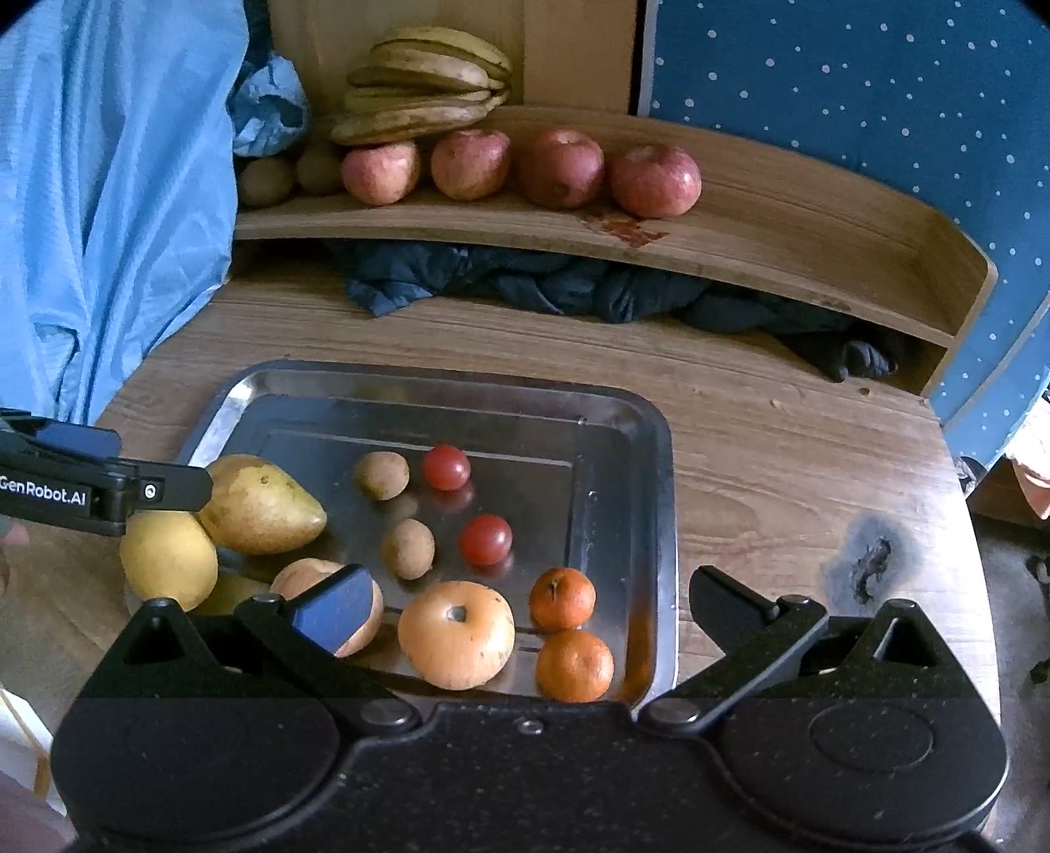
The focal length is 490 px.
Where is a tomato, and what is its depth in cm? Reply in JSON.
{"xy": [486, 537], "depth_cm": 23.5}
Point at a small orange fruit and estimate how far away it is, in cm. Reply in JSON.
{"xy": [574, 661], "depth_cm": 19.1}
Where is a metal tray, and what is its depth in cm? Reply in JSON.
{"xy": [574, 463], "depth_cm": 28.5}
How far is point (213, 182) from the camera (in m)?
0.32
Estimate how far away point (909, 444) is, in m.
0.29
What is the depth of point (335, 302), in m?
0.39
